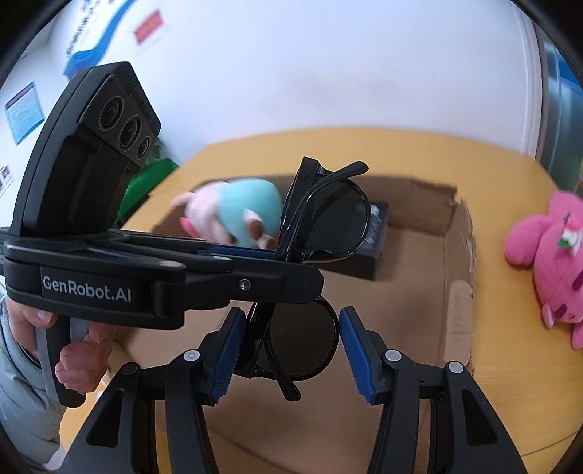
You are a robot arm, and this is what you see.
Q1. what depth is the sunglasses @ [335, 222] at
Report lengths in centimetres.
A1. 12.2

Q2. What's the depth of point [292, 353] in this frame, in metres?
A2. 0.108

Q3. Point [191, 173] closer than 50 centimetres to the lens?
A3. Nope

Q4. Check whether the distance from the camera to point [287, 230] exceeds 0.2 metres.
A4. Nope

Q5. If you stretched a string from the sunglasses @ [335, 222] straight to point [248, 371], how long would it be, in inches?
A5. 3.7

